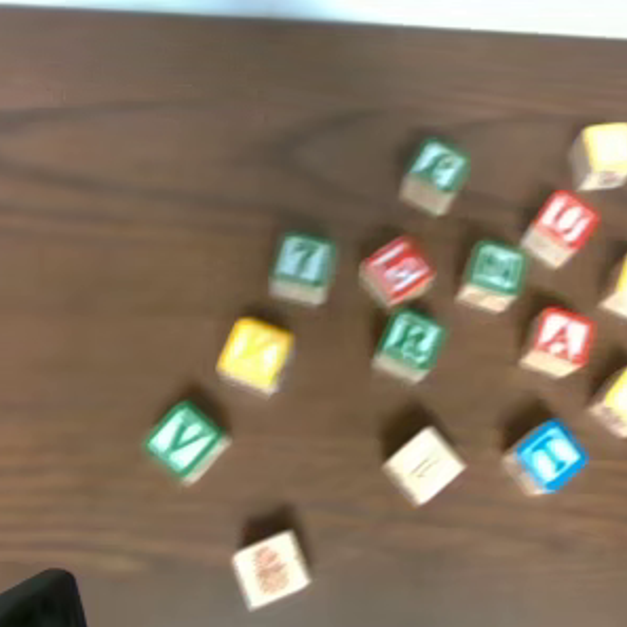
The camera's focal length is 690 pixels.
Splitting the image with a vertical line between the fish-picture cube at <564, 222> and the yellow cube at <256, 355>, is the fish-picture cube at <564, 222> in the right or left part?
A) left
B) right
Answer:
B)
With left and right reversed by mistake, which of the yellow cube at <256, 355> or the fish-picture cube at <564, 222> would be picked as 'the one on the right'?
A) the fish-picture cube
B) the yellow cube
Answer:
B)
